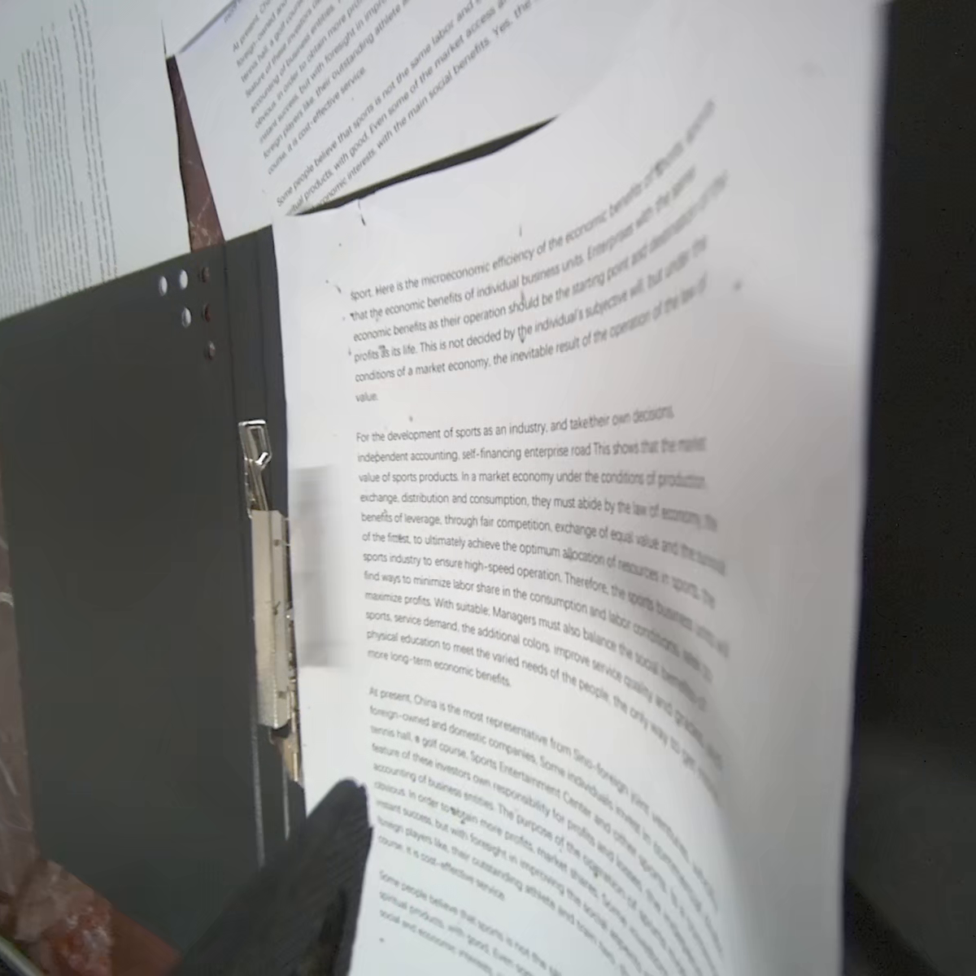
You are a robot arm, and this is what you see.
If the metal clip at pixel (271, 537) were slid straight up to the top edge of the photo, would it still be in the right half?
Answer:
no
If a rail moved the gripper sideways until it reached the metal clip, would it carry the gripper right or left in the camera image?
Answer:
left
